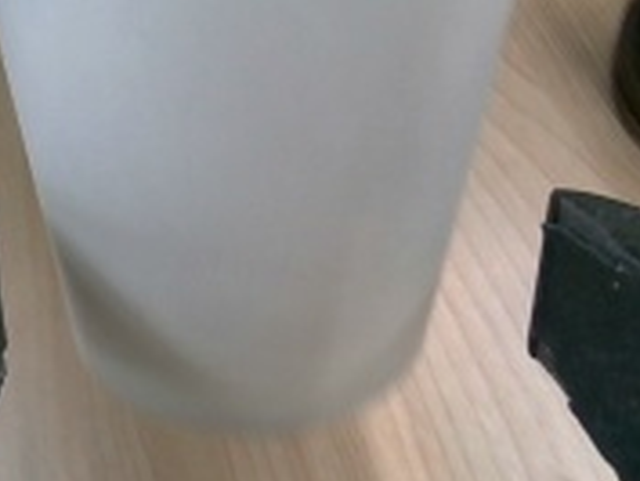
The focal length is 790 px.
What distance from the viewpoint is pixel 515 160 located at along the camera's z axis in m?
0.24

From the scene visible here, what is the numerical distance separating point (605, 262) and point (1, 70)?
25.8cm

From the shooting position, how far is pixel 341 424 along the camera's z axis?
198 millimetres

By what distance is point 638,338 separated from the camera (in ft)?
0.28

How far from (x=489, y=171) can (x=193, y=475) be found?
0.390 feet

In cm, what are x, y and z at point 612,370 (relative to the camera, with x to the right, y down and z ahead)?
(3.0, 1.4, 8.9)

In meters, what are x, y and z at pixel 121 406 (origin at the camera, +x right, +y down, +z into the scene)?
(-0.053, 0.044, 0.206)

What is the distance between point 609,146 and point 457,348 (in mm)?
78

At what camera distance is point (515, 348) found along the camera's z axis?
8.06 inches

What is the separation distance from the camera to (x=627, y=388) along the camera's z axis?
8.7 cm

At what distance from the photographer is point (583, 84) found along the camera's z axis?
0.25 m

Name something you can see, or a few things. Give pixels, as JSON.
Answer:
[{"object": "cup", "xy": [254, 74]}]

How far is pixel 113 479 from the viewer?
195mm

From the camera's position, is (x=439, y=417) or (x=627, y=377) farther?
(x=439, y=417)

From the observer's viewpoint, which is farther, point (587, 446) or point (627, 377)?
point (587, 446)

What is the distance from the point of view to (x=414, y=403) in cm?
20.0
